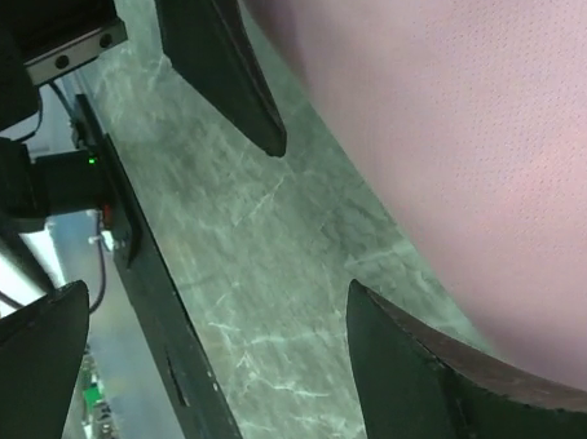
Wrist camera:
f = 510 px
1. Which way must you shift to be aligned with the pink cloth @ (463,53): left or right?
right
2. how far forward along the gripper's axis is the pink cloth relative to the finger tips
5.1 centimetres
